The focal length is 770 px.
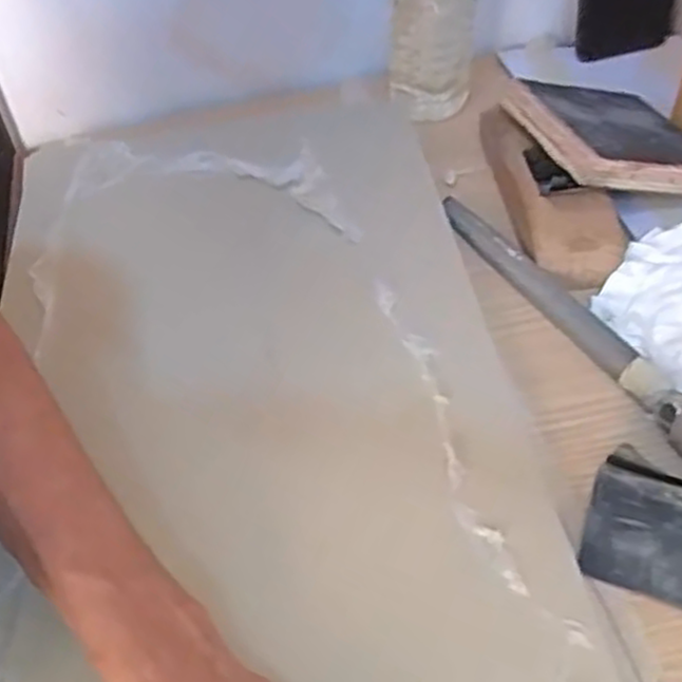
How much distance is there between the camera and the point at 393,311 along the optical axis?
47.8 cm

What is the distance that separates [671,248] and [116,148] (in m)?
0.41

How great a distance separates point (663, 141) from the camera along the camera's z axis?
0.57 m

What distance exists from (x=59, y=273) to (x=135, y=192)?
92mm

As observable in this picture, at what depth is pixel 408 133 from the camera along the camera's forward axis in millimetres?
617

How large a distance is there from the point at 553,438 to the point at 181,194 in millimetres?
305

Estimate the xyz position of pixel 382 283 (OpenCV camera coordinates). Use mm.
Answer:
(24, -37, 490)

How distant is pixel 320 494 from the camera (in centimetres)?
40.4

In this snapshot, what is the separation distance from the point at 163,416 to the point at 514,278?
0.807ft

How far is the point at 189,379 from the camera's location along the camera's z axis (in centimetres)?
45.9

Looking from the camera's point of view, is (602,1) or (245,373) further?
(602,1)

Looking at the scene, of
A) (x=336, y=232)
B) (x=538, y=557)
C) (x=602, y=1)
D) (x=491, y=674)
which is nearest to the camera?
(x=491, y=674)

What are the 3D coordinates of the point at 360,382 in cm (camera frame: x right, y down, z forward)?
(0.9, 2.4, 44.8)

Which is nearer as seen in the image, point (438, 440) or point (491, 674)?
point (491, 674)

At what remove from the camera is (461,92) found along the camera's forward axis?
654mm

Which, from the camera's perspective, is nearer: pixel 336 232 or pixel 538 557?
pixel 538 557

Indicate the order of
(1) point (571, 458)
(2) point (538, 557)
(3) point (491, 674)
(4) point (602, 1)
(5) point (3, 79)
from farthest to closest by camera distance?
(4) point (602, 1) > (5) point (3, 79) > (1) point (571, 458) > (2) point (538, 557) > (3) point (491, 674)

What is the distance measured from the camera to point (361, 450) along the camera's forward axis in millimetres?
418

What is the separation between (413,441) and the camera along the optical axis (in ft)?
1.36

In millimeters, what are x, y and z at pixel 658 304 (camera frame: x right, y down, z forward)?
(192, -23, 500)

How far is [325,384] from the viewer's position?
1.477ft

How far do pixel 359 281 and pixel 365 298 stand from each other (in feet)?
0.05

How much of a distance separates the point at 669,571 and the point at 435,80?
1.329ft
